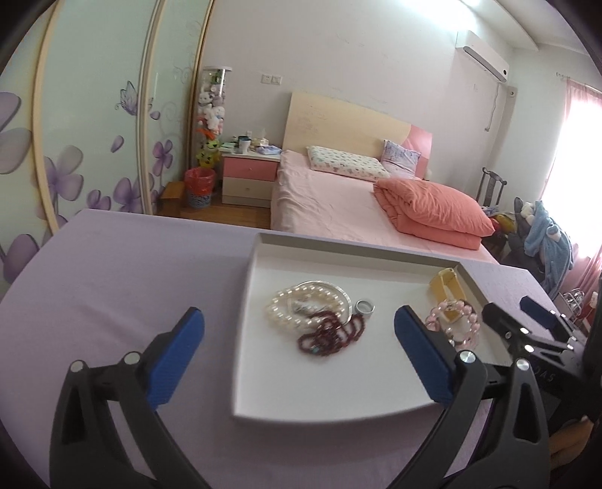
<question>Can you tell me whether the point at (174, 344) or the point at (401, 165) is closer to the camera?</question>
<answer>The point at (174, 344).</answer>
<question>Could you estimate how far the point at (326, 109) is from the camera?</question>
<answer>1778 millimetres.</answer>
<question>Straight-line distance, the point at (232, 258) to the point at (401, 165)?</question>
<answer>2112 millimetres.</answer>
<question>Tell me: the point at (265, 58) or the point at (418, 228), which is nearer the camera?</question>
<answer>The point at (418, 228).</answer>
